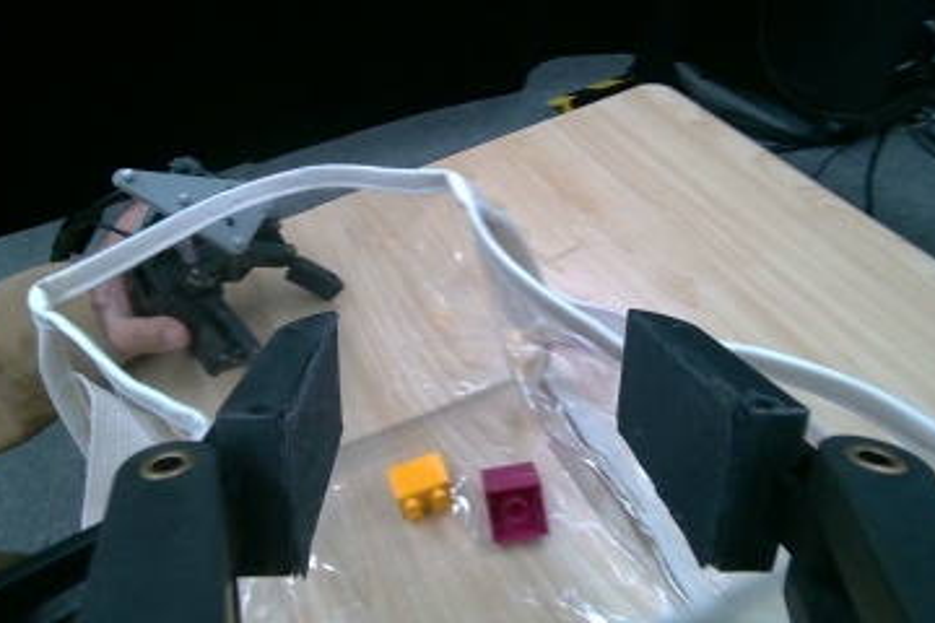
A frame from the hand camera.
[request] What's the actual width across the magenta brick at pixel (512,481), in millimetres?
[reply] 28
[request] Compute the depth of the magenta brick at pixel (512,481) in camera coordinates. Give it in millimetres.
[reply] 308
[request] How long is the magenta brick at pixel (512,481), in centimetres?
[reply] 4.0
